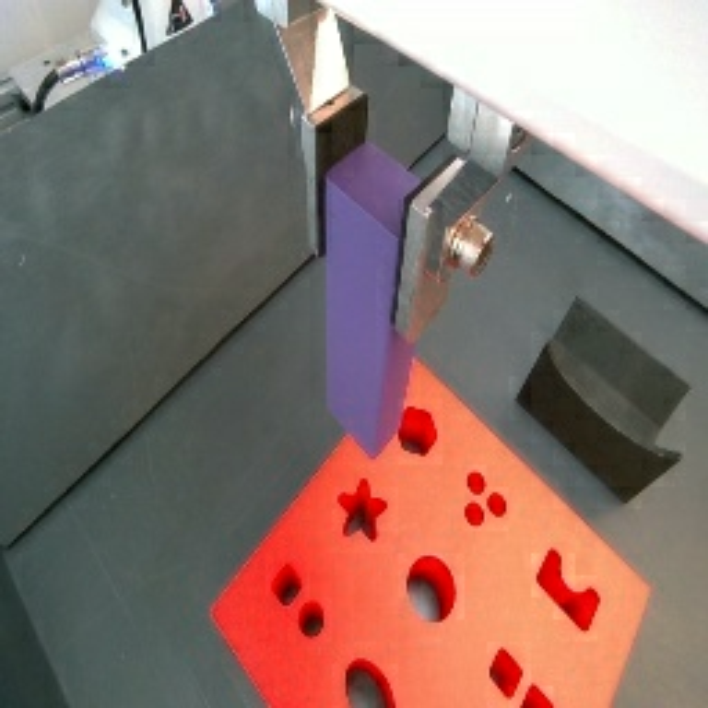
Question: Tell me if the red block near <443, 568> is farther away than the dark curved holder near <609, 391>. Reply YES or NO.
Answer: NO.

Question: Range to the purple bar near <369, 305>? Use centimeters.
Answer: 15.2 cm from the camera.

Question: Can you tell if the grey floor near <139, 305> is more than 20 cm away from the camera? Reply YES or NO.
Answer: YES.

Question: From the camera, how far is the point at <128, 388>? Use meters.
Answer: Somewhere near 0.398 m.

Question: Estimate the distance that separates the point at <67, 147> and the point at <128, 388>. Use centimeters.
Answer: Around 16.2 cm.

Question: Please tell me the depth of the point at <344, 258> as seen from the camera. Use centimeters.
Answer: 15.0 cm.

